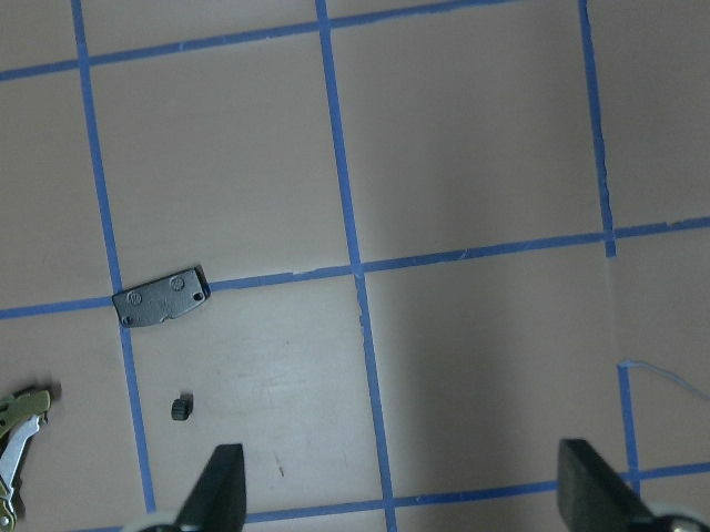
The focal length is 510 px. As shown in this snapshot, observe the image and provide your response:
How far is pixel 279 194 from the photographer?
50.3 cm

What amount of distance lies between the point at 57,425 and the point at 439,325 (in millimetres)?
402

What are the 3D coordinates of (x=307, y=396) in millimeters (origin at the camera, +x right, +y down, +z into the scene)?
(-50, 128, 513)

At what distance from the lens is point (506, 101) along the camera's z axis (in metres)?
0.489

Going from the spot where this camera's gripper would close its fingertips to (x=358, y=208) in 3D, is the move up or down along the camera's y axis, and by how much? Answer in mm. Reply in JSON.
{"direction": "up", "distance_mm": 115}

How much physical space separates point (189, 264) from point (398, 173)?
0.738 ft

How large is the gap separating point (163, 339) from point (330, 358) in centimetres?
16.8

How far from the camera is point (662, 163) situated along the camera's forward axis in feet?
1.595

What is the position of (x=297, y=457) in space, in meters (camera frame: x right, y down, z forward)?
(-0.060, 0.190, 0.516)

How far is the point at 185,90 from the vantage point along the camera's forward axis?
0.501 m

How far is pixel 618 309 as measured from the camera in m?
0.495

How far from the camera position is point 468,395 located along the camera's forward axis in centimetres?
50.6

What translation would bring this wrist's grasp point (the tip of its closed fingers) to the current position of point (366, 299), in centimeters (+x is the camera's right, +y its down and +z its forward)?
(-0.4, -2.6, 34.4)

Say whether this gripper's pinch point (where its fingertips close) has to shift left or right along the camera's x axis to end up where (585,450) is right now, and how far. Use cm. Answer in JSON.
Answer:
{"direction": "right", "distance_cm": 4.7}

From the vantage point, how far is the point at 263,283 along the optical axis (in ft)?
1.667

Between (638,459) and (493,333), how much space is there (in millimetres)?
189

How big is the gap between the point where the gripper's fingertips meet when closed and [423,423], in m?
0.366

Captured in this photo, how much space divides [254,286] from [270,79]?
0.202m

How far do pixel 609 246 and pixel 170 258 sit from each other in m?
0.427

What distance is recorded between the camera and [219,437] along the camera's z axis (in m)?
0.519

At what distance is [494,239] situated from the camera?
1.629ft

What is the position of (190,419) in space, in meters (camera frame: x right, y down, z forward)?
(-0.169, 0.153, 0.519)
